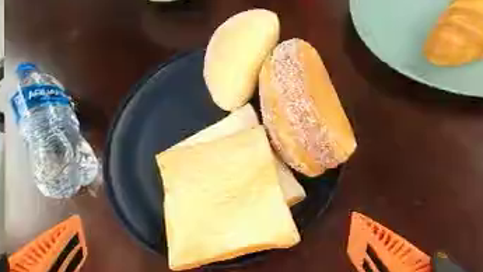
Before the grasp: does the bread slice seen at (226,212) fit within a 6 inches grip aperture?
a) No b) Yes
b
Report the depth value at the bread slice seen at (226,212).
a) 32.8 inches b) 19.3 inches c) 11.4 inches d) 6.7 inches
c
